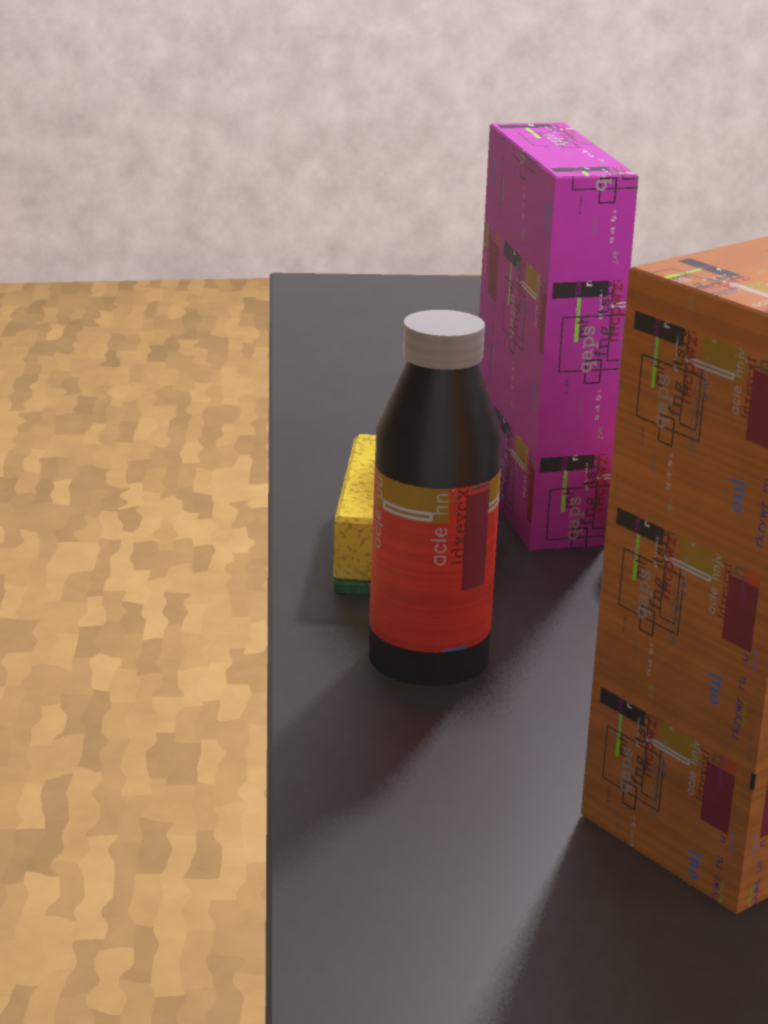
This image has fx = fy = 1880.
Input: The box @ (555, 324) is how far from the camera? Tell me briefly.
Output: The box @ (555, 324) sits about 31.7 in away.
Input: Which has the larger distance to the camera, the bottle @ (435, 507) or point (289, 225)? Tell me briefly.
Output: point (289, 225)
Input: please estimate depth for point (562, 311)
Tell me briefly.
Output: The depth is 31.6 in.
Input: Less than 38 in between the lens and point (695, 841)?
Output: Yes
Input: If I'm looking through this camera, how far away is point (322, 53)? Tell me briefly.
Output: Depth: 133.6 in.
